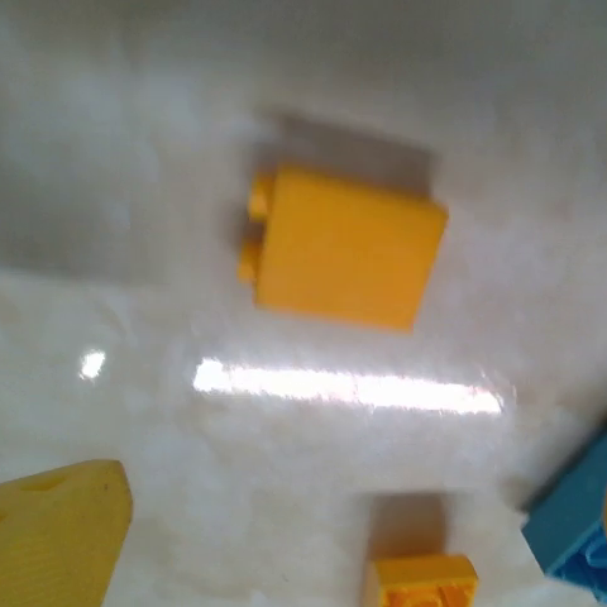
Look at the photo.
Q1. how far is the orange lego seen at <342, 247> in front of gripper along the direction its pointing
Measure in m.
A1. 0.03 m.

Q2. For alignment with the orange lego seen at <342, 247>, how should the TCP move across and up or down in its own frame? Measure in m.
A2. Left 0.01 m, up 0.04 m.

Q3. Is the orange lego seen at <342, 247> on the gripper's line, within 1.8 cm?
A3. No.

